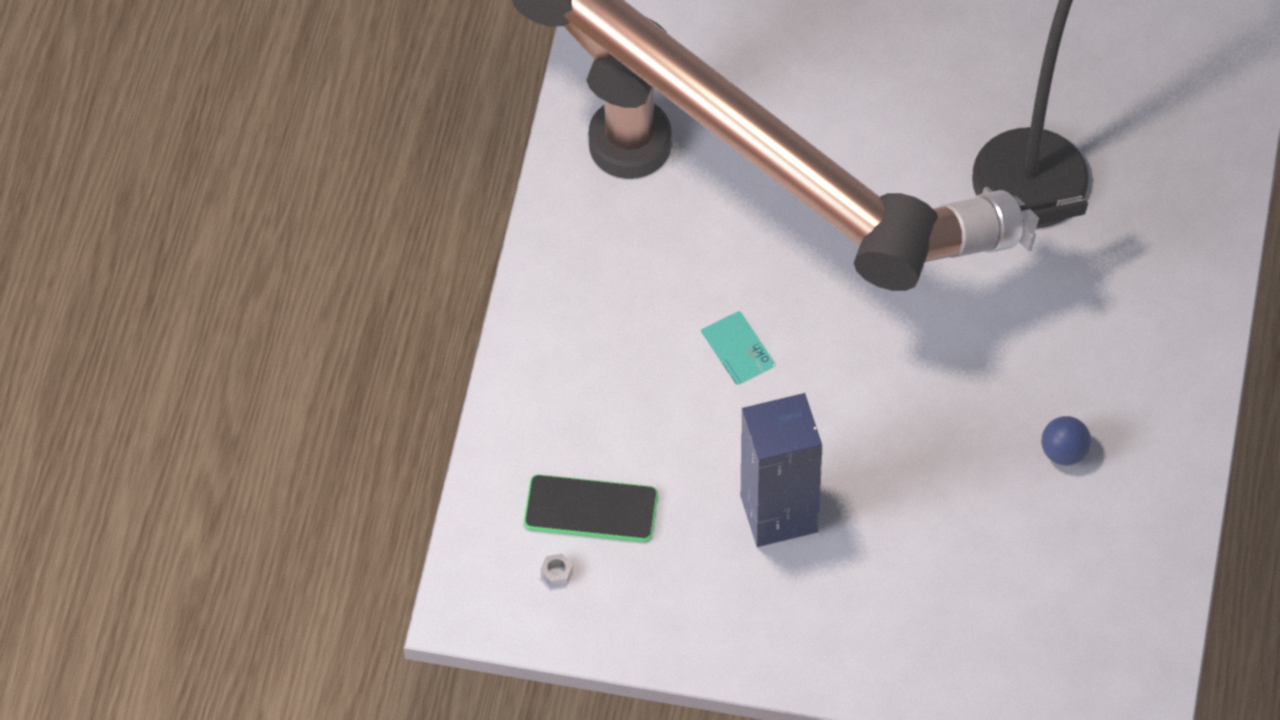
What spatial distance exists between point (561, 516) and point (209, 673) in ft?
3.38

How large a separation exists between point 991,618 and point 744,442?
0.34 metres

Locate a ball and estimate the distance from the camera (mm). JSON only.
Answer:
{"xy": [1066, 440], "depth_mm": 5126}

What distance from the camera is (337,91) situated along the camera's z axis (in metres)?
6.48

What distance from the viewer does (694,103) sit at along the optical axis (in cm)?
507.8

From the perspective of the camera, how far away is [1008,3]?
549.4 cm

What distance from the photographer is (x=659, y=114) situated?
5.38 metres

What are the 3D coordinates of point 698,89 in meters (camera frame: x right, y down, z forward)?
(0.065, -0.302, 5.075)

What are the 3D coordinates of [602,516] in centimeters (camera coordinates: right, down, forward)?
(-4.2, 17.7, 513.5)

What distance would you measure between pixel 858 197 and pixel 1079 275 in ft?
1.27

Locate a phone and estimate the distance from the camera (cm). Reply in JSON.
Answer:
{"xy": [591, 508], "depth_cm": 514.0}

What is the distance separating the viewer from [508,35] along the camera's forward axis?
6.53 m

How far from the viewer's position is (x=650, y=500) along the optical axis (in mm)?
5144

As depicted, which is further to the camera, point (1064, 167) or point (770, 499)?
point (1064, 167)

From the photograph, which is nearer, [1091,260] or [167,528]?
[1091,260]

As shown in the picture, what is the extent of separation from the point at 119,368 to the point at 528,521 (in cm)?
127.7

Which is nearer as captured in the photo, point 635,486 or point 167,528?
point 635,486

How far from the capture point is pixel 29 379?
245.84 inches

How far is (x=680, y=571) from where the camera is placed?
5.11 meters
